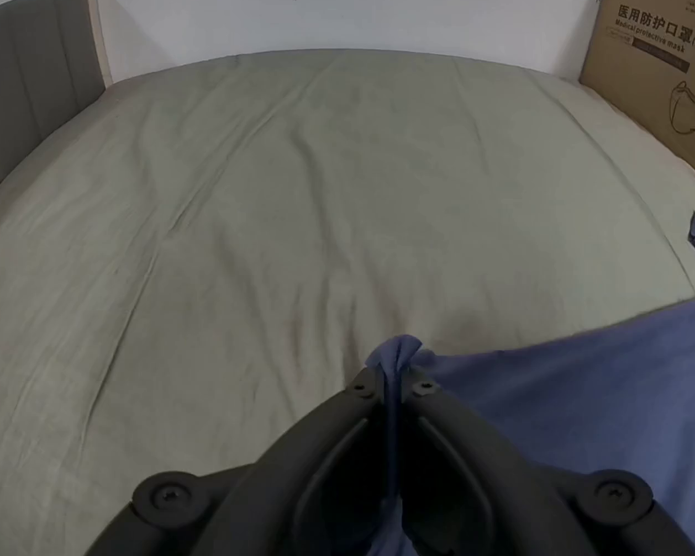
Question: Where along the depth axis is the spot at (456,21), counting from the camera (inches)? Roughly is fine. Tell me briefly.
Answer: The spot at (456,21) sits 24 in from the camera.

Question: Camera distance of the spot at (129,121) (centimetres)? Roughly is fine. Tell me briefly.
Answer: The spot at (129,121) appears at a camera distance of 41 cm.

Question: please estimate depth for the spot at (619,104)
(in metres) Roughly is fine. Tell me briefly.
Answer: From where the picture was taken, the spot at (619,104) is about 0.56 m away.

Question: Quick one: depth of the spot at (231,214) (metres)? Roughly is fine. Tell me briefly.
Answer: The spot at (231,214) sits 0.25 m from the camera.

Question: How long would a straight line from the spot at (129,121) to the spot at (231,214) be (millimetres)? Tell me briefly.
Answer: The distance from the spot at (129,121) to the spot at (231,214) is 385 mm.

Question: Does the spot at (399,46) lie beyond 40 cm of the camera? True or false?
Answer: True

